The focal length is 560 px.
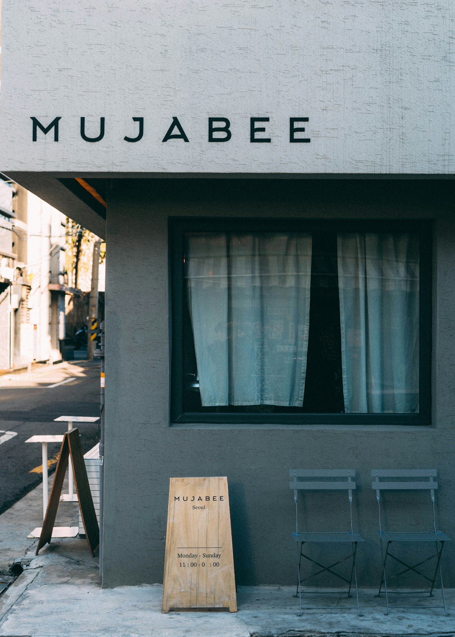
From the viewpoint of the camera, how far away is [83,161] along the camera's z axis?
148 inches

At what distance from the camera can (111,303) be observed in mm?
4262

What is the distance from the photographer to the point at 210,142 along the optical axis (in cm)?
377

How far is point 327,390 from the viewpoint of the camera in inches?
178

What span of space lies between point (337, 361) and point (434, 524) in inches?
55.0

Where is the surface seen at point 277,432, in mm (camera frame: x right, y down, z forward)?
(382, 867, 4266)

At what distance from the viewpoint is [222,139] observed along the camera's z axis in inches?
149

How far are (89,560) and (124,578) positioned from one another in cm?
67

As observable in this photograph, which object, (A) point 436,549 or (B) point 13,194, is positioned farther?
(B) point 13,194

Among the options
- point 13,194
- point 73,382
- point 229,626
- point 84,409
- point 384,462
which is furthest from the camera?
point 13,194

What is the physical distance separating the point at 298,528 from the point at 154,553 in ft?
3.60

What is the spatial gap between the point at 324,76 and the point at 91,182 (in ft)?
6.19

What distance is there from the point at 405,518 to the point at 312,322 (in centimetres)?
165

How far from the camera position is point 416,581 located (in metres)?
4.20

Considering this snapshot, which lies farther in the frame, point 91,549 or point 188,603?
point 91,549

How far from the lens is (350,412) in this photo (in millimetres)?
4500

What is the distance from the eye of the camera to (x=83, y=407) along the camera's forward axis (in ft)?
43.2

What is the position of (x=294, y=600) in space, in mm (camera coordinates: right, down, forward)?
(478, 2010, 4000)

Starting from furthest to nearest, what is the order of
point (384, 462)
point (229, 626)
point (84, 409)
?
point (84, 409) → point (384, 462) → point (229, 626)

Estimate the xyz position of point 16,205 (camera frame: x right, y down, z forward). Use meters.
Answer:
(-9.21, -4.91, 24.41)

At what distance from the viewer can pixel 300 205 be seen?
4.32 metres

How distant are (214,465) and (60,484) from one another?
1.53 metres

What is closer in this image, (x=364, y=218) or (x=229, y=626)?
(x=229, y=626)
